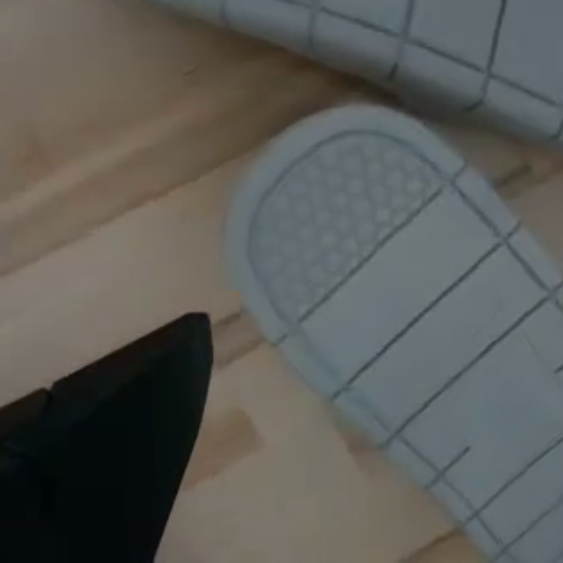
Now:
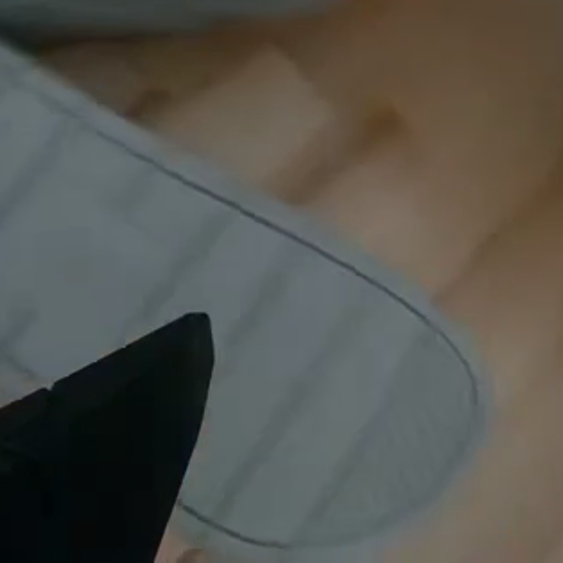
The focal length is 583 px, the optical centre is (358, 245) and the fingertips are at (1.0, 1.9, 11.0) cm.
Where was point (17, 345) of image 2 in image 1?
[452, 469]
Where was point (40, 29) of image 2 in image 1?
[468, 119]
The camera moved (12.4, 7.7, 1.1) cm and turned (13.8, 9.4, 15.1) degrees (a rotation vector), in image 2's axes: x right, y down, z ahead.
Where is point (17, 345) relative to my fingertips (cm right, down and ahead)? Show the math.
In image 1: (452, 469)
Lens distortion: small
Corrected for the turn = (452, 469) rotated by (-13.8, -9.4, -15.1) degrees = (442, 616)
Disparity in x = 442 - 17 = 425 px
Pixels from centre = 442 - 358 = 84 px
Depth = (focal length * move right - pixels from centre * move ahead) / disparity = (583 * 12.4 - 84 * 1.1) / 425 = (7229.2 - 92.4) / 425 = 7136.8 / 425 = 16.8 cm
Right of the camera ~ -10.0 cm
Down from the camera ~ 2.9 cm
Offset = (right, down, depth) - fingertips = (-10.0, 2.9, 16.8) - (1.0, 1.9, 11.0) = (-11.0, 1.0, 5.8) cm
If I closed now, would that point be between the fingertips? no
